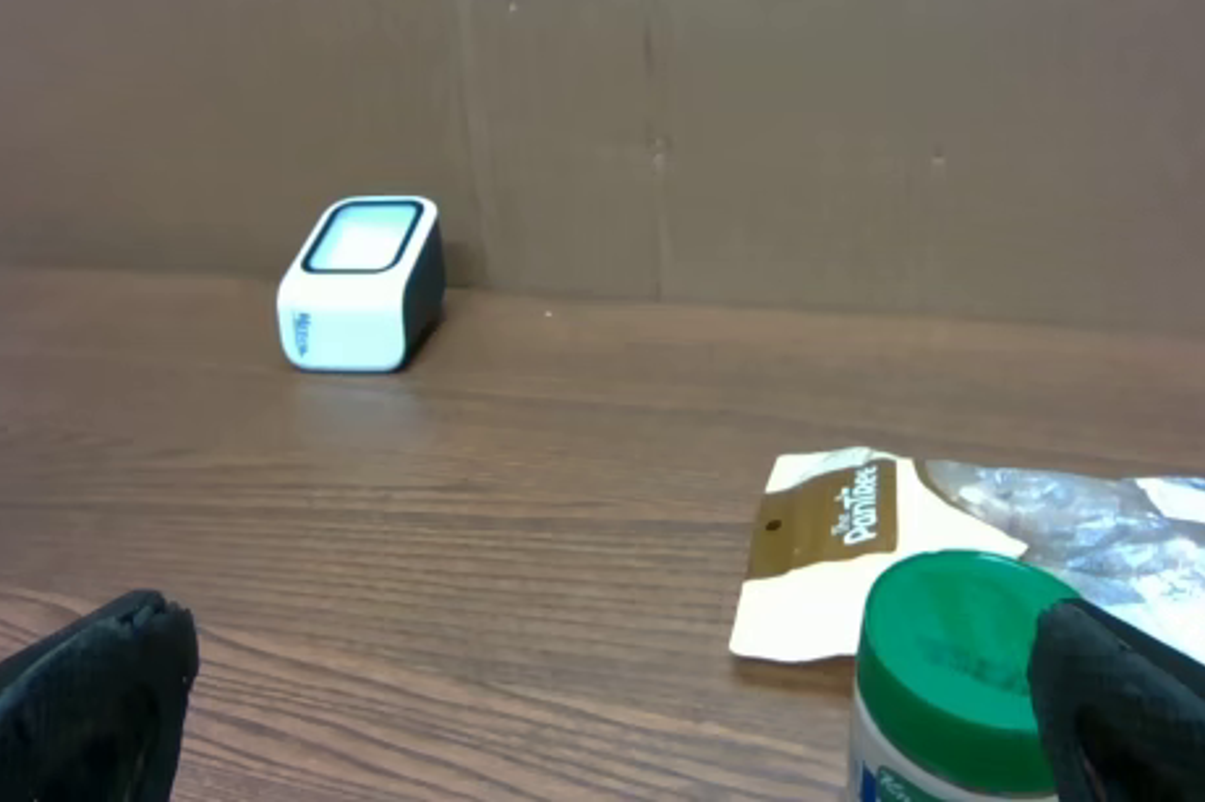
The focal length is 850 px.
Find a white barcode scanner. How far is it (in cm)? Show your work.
Position in the image: (359, 301)
Endpoints: (280, 283), (445, 283)
Apparent size = 445 - 280 = 165 px
Physical size: about 11.5 cm
Depth = focal length * physical size / apparent size = 850 * 11.5 / 165 = 59.2 cm
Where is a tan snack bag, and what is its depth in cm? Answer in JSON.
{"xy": [853, 515], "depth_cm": 35.1}
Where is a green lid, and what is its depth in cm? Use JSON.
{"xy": [957, 602], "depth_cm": 23.6}
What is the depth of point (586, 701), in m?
0.314
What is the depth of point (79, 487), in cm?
46.8
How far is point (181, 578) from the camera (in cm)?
39.1
